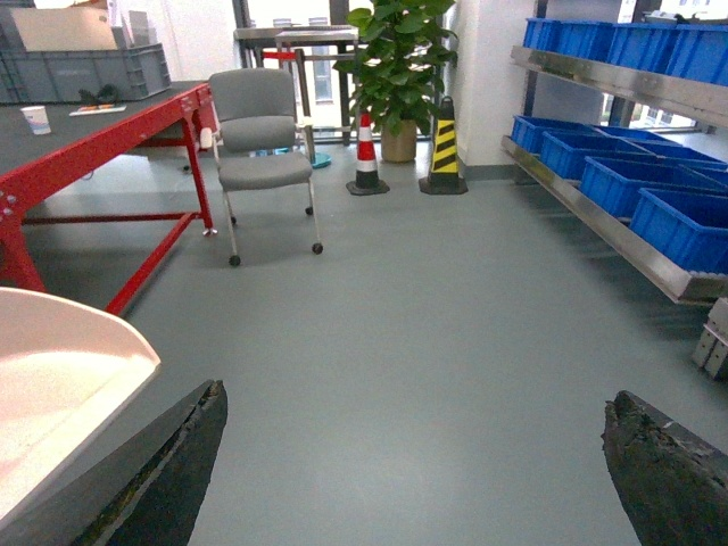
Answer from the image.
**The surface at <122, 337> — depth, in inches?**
12.0in

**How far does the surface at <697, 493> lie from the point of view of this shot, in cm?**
7.2cm

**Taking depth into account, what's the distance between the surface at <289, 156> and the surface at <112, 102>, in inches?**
34.1in

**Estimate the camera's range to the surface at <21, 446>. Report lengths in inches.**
10.3in

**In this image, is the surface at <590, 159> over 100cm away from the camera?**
yes

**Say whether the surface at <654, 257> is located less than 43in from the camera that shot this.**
no

